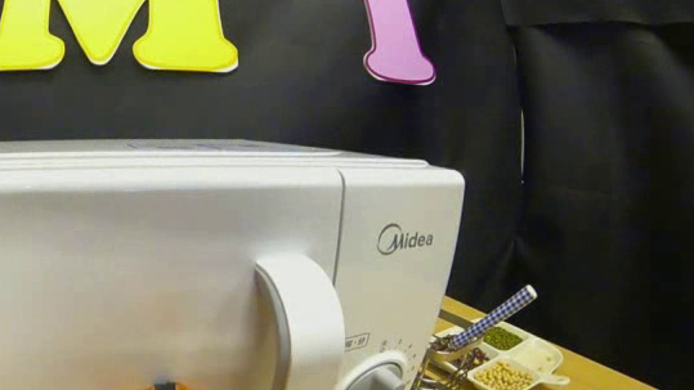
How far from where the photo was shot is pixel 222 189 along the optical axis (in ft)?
0.40

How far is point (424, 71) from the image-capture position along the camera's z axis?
71.3 cm

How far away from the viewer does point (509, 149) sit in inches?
34.96

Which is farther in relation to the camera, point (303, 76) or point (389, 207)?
point (303, 76)

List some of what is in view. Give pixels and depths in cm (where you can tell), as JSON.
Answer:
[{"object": "white divided dish", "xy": [511, 368]}, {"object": "checked-handled spoon", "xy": [493, 319], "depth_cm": 30.9}, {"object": "handle", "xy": [304, 353], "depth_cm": 11.8}, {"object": "microwave", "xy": [22, 315], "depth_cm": 8.6}]

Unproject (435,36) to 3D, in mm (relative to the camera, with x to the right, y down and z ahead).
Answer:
(200, -334, 744)

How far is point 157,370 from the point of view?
0.380 feet

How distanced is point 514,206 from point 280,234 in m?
0.89

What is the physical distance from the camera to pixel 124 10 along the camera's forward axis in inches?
16.60

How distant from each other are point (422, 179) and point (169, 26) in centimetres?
45.0

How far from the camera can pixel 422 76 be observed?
0.71 metres

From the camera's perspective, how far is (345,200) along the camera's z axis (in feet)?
0.49

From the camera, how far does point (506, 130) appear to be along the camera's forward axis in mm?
880

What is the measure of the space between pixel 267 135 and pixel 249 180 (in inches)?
16.97

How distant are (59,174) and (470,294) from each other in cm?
87.2

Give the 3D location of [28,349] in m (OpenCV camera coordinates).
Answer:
(-0.090, 0.055, 0.088)

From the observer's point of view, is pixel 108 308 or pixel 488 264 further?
pixel 488 264
